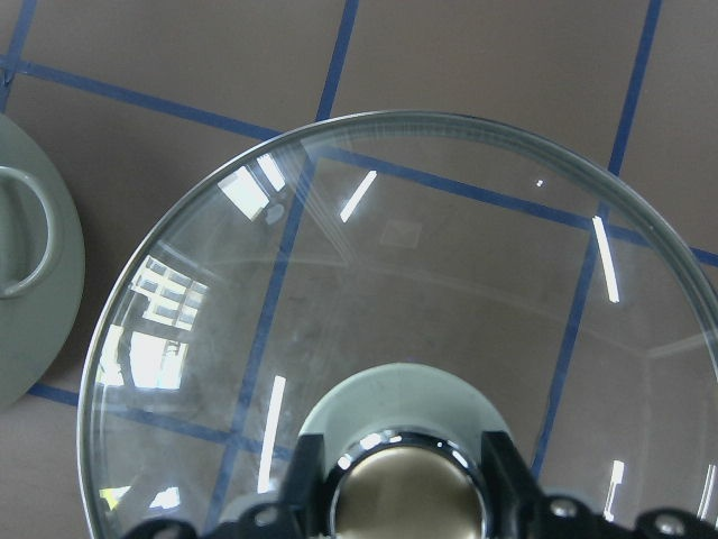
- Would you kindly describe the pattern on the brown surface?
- The brown surface is marked with a grid of crossing blue lines.
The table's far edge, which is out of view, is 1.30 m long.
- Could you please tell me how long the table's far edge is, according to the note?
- The table's far edge is 1.30 m long.
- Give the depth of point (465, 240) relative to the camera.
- 0.395m
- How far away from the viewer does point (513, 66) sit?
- 0.412m
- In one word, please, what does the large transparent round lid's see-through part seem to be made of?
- Glass
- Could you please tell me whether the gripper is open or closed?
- The gripper is partly open, with its black fingers on either side of the round knob.
